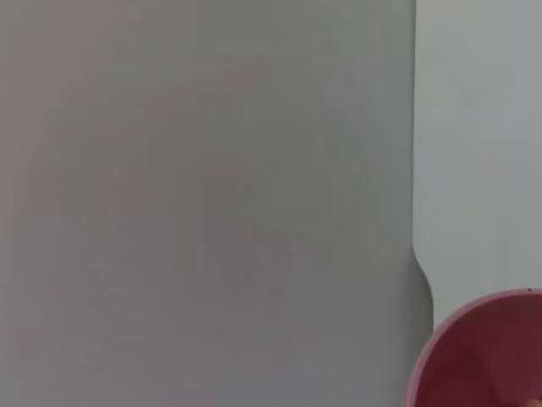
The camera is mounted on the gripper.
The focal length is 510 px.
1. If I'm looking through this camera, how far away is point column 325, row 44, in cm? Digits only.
47.0
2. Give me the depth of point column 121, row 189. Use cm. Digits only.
35.9
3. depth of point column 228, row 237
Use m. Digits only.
0.388
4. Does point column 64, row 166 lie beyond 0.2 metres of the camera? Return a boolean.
True
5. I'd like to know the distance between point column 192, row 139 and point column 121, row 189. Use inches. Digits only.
2.6
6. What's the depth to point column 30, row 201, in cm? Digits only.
33.2
